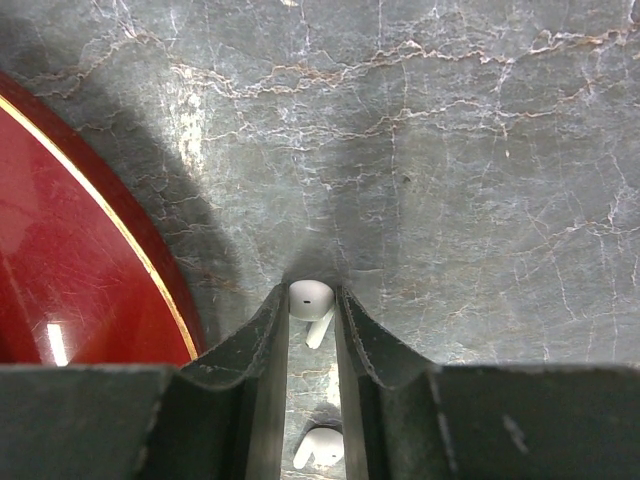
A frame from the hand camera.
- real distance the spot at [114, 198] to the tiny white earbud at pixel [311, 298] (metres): 0.074
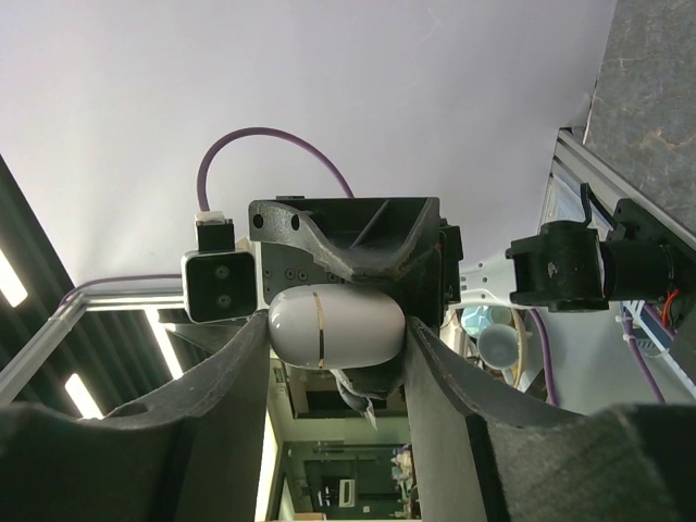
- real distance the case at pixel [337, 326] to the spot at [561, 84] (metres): 0.649
